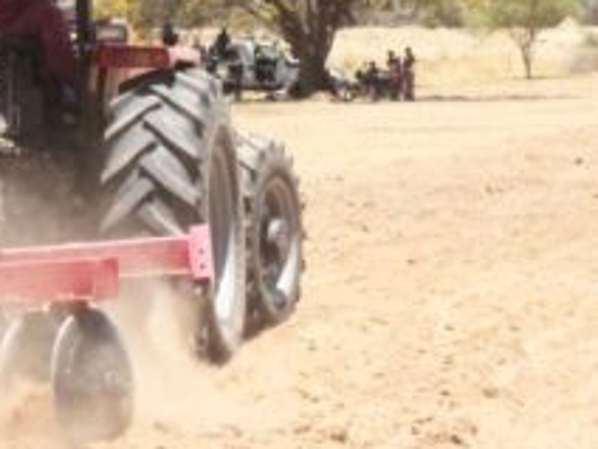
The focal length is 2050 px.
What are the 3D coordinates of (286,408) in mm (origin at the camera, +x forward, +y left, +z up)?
(7648, 48, -684)

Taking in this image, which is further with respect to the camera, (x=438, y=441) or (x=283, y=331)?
(x=283, y=331)

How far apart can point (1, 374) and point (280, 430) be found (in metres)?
1.02

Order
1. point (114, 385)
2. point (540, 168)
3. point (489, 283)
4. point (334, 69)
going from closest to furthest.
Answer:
point (114, 385) → point (489, 283) → point (540, 168) → point (334, 69)

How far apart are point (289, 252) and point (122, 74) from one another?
1760 mm

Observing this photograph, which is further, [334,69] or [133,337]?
[334,69]

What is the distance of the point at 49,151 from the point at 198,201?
0.75 meters

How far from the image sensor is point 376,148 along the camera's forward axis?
24.8 meters

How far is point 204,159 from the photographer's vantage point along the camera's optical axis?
317 inches

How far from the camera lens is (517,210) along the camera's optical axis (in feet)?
50.6

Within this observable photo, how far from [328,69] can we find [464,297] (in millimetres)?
33083

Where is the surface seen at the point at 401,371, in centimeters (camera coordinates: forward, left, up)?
(847, -43, -61)

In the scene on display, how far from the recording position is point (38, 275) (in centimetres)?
661

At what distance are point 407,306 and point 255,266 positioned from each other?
140cm

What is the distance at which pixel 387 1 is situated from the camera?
4265cm

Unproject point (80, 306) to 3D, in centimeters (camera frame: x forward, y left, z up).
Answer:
(668, 71, -27)

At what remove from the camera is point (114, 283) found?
6.65 meters

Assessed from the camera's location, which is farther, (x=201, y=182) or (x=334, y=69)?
(x=334, y=69)

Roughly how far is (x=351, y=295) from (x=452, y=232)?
127 inches

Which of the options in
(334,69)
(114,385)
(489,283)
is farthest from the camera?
(334,69)

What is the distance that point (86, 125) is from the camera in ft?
27.4

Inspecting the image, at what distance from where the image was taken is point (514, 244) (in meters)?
13.2

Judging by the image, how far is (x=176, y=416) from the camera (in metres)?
7.34
